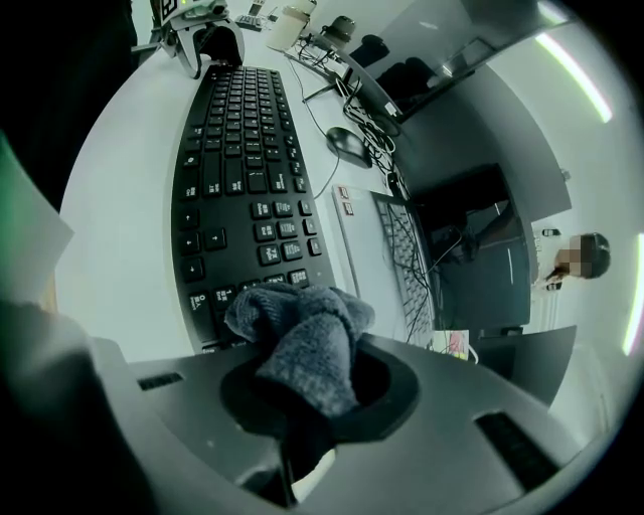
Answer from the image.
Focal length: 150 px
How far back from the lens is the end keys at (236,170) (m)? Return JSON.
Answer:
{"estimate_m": 0.11}
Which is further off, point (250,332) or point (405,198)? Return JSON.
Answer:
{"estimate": "point (405,198)"}
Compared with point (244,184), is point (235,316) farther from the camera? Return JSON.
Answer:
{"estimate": false}
